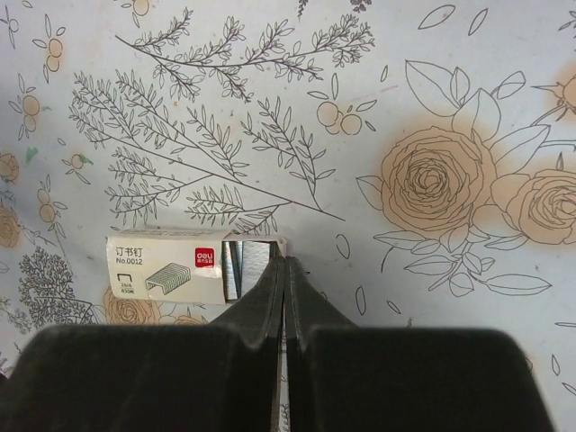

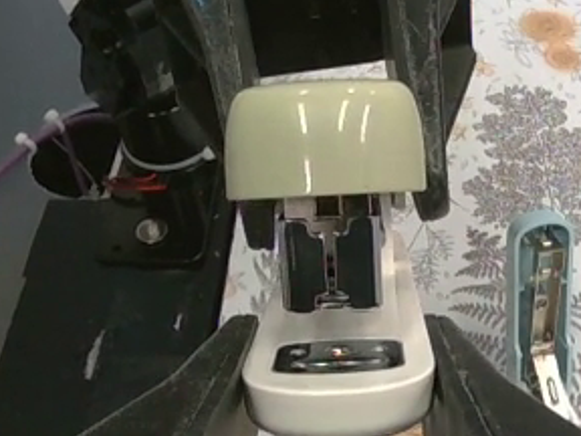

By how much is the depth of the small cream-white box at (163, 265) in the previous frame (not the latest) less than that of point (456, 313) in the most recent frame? 11.8 inches
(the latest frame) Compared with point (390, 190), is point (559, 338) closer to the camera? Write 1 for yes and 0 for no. 0
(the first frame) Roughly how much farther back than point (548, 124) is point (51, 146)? 3.1 inches
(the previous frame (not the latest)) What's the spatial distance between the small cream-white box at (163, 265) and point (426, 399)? 5.6 inches
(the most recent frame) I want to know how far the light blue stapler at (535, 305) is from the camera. 14.5 inches
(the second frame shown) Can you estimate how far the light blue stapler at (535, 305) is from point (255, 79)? 9.8 inches
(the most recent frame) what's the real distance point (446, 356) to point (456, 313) 13.7 inches
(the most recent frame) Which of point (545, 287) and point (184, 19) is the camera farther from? point (545, 287)
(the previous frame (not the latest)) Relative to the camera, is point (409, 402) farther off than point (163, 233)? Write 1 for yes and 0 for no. 0
